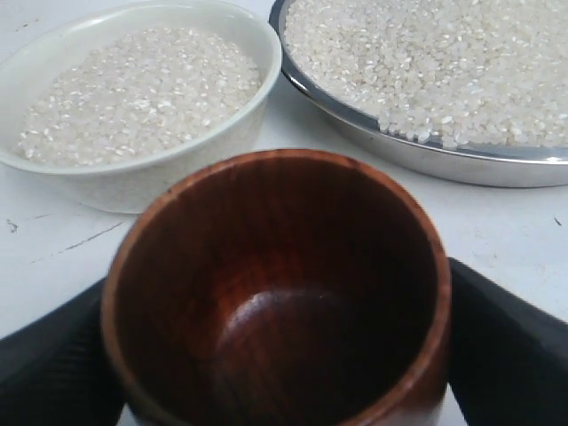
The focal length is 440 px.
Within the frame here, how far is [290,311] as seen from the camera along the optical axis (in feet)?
0.431

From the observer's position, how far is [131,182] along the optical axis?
0.158 meters

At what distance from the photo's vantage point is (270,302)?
133 mm

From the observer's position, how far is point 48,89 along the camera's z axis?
0.683 feet

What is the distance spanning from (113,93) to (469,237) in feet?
0.540

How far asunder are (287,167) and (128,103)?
0.112m

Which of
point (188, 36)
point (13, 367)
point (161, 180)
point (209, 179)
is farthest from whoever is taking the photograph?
point (188, 36)

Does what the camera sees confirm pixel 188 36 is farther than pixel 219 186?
Yes

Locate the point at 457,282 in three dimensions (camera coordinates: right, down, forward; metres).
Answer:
(0.037, 0.019, 0.095)

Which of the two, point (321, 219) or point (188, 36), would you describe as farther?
point (188, 36)

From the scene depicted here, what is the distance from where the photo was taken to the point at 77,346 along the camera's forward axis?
8.1 centimetres

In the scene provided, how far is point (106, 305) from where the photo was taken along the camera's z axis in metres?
0.086

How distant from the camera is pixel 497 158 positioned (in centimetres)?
15.7

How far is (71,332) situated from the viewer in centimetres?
8.0

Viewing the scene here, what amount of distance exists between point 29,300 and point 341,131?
0.497 feet

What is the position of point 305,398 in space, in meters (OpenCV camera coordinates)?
(0.006, 0.055, 0.119)

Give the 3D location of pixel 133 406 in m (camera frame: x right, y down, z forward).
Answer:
(-0.026, 0.037, 0.076)

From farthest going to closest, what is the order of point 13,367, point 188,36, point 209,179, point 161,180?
point 188,36
point 161,180
point 209,179
point 13,367

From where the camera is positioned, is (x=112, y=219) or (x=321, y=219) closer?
(x=321, y=219)

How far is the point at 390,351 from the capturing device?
11.8cm

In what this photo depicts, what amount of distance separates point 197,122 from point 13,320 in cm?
10.4

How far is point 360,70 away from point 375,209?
123mm

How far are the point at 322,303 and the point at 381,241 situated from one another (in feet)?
0.107
